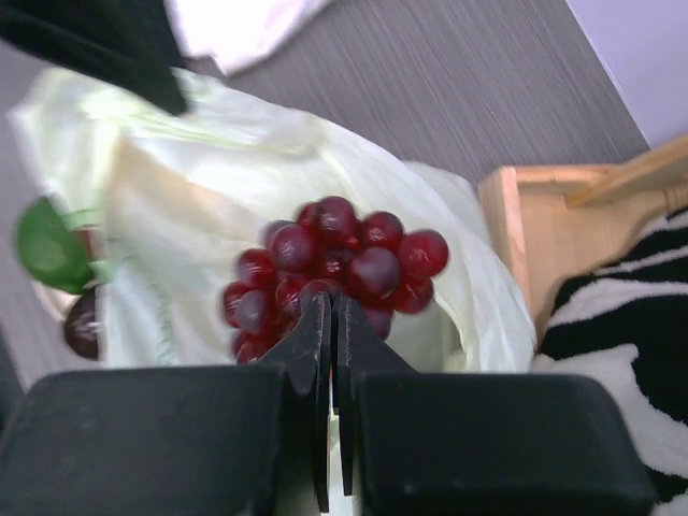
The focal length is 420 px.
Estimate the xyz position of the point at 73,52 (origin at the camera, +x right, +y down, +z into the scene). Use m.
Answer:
(-0.115, -0.087, 0.176)

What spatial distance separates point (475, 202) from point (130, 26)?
36.1 centimetres

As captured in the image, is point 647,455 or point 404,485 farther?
point 647,455

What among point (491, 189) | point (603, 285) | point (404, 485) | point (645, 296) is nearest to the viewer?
point (404, 485)

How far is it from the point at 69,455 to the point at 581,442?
0.047m

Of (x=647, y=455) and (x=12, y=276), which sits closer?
(x=647, y=455)

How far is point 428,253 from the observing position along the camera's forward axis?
19.7cm

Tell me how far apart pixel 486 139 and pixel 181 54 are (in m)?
0.362

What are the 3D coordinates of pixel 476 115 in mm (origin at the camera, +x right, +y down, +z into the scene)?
(147, -159, 470)

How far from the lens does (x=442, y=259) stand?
0.197m

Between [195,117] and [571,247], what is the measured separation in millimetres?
402

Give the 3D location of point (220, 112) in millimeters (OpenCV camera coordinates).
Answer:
(-69, -80, 230)

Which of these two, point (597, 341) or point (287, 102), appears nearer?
point (597, 341)

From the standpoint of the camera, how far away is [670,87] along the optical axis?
442mm

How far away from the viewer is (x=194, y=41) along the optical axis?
17.07 inches

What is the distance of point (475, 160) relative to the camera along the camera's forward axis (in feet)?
1.515

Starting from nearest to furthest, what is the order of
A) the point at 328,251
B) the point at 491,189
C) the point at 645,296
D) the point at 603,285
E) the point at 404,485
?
1. the point at 404,485
2. the point at 328,251
3. the point at 645,296
4. the point at 603,285
5. the point at 491,189

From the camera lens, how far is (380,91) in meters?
0.462

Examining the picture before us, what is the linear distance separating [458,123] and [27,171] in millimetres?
447

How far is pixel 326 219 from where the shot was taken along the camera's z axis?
0.670 feet

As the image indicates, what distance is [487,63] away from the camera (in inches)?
18.92

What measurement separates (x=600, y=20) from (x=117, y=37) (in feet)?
1.728

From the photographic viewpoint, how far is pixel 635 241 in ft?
1.425
